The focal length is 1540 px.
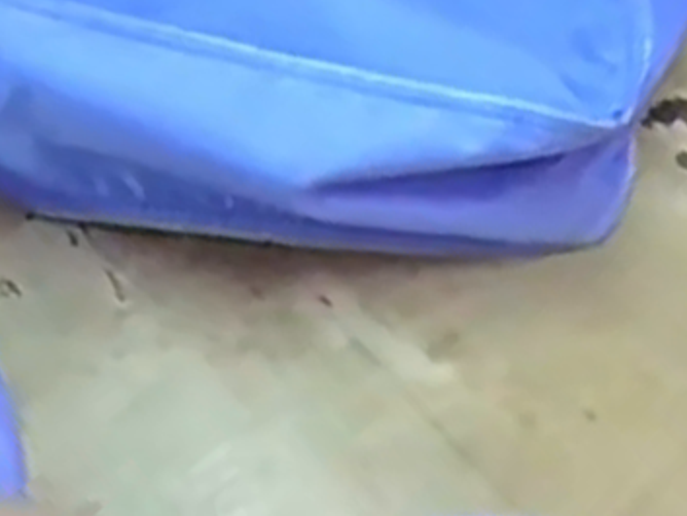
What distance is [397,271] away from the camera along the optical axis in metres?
0.61

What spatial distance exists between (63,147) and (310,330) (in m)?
0.12

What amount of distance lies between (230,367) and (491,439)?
0.10 metres

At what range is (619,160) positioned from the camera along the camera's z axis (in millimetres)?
625

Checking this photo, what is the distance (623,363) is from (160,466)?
179 mm

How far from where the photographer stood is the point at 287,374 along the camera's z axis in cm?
57.7

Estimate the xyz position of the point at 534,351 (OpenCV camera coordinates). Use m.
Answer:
(0.073, 0.035, 0.593)

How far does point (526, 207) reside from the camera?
0.59m

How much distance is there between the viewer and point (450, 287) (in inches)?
23.92

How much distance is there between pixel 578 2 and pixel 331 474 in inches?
8.24

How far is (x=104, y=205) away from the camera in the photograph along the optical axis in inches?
24.20

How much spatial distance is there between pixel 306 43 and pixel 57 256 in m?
0.14

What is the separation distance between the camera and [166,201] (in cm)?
60.8

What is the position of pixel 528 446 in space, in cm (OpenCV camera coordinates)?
(6.8, 6.9, 57.3)

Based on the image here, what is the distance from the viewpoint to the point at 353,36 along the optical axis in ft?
1.89

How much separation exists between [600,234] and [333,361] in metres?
0.12

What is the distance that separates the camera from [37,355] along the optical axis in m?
0.58

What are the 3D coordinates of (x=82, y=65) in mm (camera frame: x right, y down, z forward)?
(-92, -69, 546)
